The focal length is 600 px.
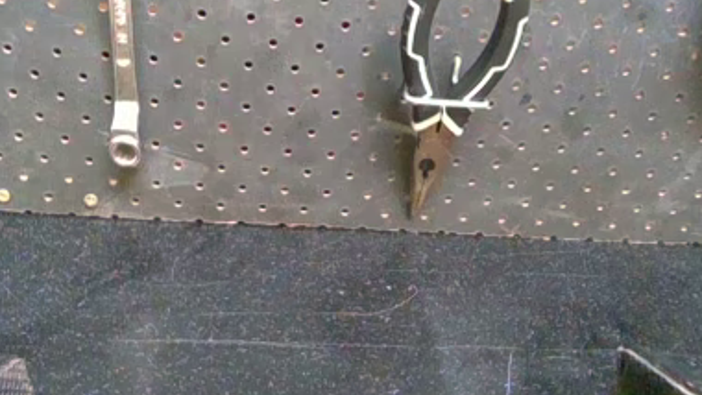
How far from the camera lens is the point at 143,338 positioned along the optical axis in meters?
0.29

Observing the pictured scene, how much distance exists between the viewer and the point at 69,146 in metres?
0.33

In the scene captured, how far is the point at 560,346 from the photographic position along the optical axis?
12.91 inches

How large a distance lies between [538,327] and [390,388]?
9.9 cm

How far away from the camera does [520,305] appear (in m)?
0.35

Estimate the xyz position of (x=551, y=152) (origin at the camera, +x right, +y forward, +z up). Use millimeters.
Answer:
(123, 377, 28)

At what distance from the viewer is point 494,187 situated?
1.262 feet

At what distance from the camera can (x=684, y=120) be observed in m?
0.38

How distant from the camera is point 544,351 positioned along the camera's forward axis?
0.32 metres

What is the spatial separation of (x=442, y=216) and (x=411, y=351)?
0.355 ft

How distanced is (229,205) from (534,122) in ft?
0.63

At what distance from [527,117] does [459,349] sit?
14.4 cm

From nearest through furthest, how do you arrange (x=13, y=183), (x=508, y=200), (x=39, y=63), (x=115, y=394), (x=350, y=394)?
(x=115, y=394), (x=350, y=394), (x=39, y=63), (x=13, y=183), (x=508, y=200)

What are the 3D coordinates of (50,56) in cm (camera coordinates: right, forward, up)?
(-16.1, 30.7, 7.6)

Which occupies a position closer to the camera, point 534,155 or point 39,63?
point 39,63

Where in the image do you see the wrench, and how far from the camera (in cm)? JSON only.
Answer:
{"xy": [115, 4], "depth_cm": 29.5}

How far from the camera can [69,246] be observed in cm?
33.3

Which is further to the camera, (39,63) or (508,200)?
(508,200)
